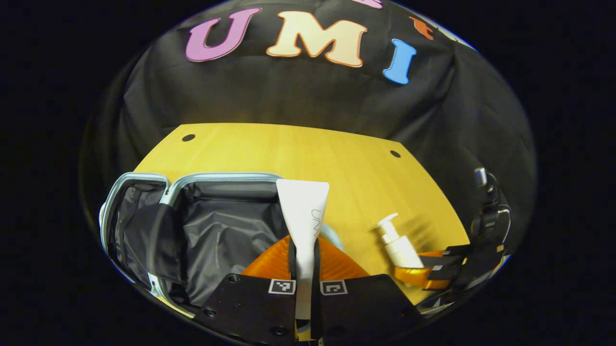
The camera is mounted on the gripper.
Relative to the camera, pixel 352,117 sits at a depth of 61cm.
The range from the camera to pixel 262,273 is 7cm.
As the crow flies, pixel 263,99 to pixel 422,239 is 71cm.
The image puts pixel 347,150 at a depth of 52cm.
Pixel 211,87 appears at a camera distance of 39cm.
The vector from pixel 352,117 to pixel 262,273 has a length of 68cm.
